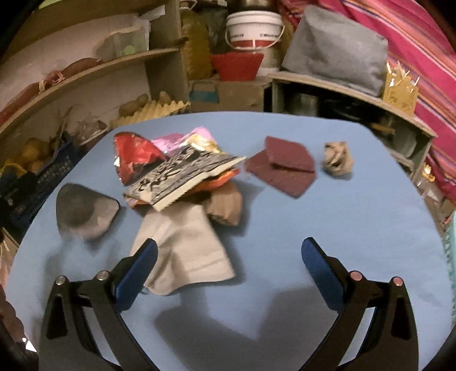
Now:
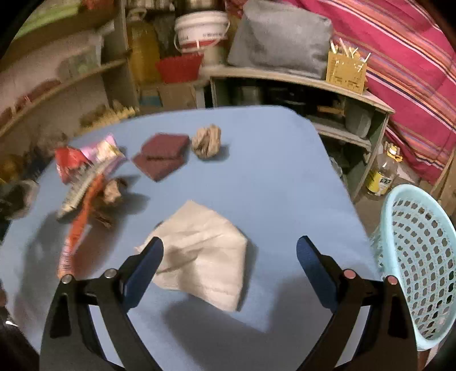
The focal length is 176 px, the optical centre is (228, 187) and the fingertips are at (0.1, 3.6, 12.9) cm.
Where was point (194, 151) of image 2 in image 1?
[324, 166]
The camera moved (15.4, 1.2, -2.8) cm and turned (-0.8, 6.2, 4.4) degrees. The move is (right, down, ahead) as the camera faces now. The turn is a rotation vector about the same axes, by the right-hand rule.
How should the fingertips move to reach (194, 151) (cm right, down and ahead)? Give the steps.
Same point in image 1: (324, 166)
Lens distortion: too large to triangulate
Depth ≈ 24.2 cm
Right of the camera ≈ -4.8 cm
Down from the camera ≈ -5.1 cm
From the fingertips = (right, down, depth) − fingertips = (-4.8, -5.1, 24.2) − (0.1, 3.6, 12.9) = (-4.9, -8.7, 11.3) cm
Is that point where the fingertips would close? no
